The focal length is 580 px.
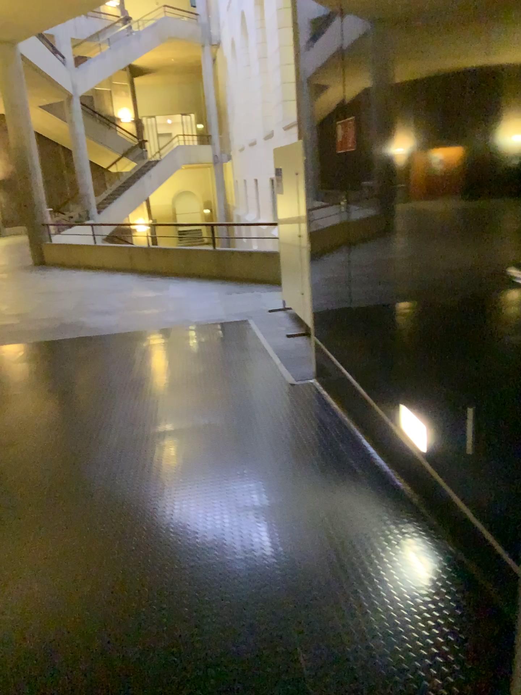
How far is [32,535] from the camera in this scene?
245cm

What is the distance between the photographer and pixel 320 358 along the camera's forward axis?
4.05 m

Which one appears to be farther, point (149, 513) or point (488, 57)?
point (149, 513)

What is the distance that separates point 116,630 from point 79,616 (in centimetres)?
16

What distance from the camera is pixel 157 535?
234 cm

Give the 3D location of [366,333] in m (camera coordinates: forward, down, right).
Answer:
(3.01, -0.03, 0.56)

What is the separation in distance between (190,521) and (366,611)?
887mm

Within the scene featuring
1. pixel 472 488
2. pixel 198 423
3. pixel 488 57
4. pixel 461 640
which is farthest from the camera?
pixel 198 423

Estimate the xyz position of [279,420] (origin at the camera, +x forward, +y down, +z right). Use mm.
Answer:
(3521, 495, 124)

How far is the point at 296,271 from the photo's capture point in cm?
452

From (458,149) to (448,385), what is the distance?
30.5 inches

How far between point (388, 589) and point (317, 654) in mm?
366

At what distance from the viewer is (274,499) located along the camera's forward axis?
255 cm

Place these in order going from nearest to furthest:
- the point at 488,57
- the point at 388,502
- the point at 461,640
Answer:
the point at 488,57, the point at 461,640, the point at 388,502

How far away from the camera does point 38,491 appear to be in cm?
280

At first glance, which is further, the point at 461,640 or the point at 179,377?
the point at 179,377

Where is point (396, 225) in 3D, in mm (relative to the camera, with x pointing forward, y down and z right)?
(2365, -471, 563)

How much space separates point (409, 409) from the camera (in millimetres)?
2404

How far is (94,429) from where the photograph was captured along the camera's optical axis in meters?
3.52

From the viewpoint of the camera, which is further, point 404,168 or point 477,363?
point 404,168

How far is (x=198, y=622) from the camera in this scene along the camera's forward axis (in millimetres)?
1814

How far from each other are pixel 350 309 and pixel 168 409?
1411 millimetres

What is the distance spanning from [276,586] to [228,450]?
1.22 meters
